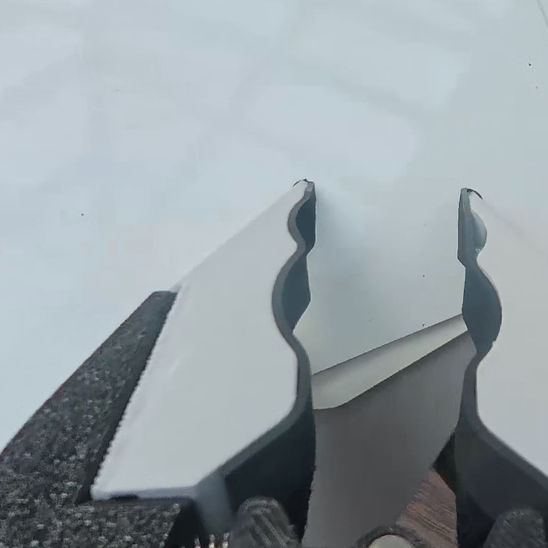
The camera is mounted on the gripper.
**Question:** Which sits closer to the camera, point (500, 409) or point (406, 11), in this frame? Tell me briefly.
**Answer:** Comparing point (500, 409) and point (406, 11), the smaller distance from the camera belongs to point (500, 409).

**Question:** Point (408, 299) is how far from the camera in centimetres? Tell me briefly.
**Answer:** Point (408, 299) appears at a camera distance of 15.4cm.

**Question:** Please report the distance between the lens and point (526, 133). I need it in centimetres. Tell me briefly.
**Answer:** The distance from the camera to point (526, 133) is 15.3cm.

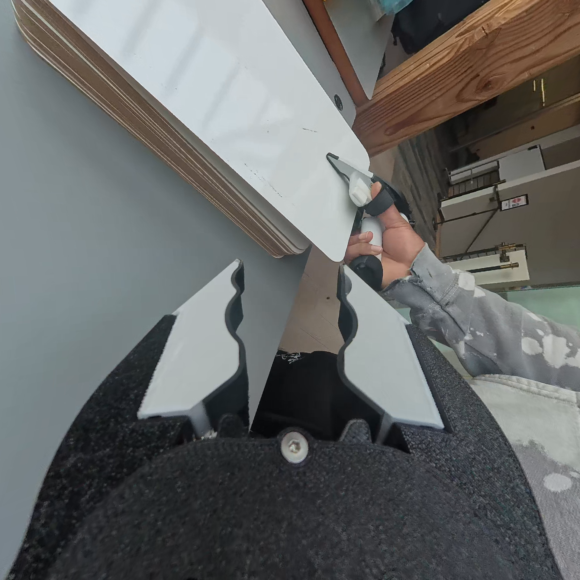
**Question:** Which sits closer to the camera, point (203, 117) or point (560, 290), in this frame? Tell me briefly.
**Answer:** Comparing point (203, 117) and point (560, 290), the smaller distance from the camera belongs to point (203, 117).

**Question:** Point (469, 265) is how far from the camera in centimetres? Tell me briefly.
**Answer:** Point (469, 265) appears at a camera distance of 364.3cm.

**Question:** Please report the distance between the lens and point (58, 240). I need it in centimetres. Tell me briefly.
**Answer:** The distance from the camera to point (58, 240) is 19.6cm.

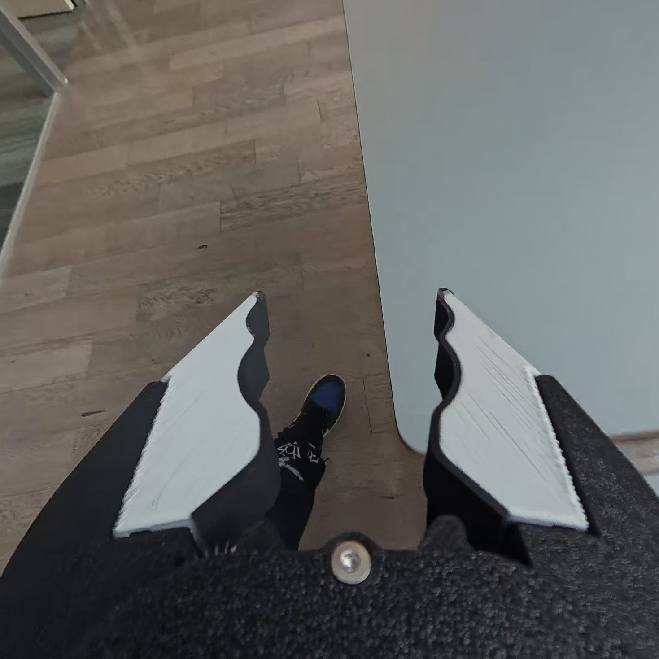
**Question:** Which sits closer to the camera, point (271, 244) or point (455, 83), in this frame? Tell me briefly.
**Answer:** Comparing point (271, 244) and point (455, 83), the smaller distance from the camera belongs to point (455, 83).

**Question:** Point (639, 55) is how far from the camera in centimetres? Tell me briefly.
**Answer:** Point (639, 55) appears at a camera distance of 38.1cm.

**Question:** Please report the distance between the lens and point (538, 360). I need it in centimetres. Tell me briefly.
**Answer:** The distance from the camera to point (538, 360) is 26.6cm.

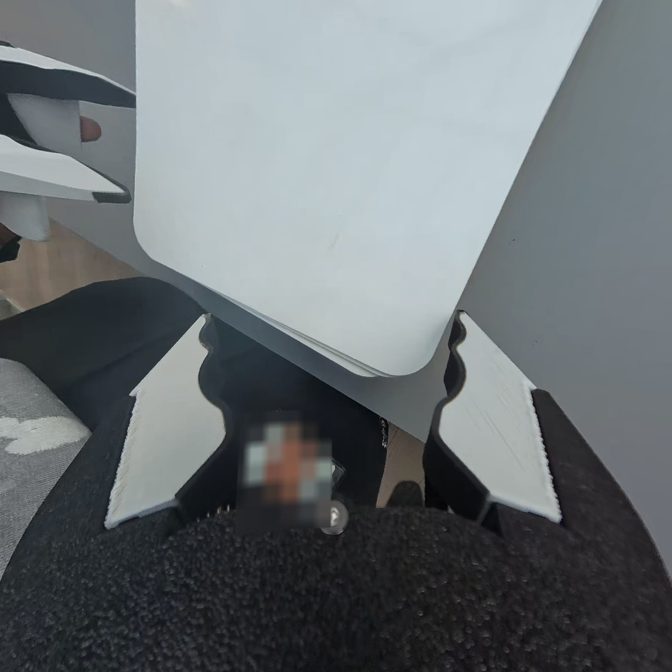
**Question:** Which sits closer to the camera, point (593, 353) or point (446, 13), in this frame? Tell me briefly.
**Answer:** Comparing point (593, 353) and point (446, 13), the smaller distance from the camera belongs to point (446, 13).

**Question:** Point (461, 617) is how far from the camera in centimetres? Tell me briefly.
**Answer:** Point (461, 617) appears at a camera distance of 4.1cm.

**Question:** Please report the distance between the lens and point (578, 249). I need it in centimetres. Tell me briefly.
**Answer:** The distance from the camera to point (578, 249) is 15.6cm.

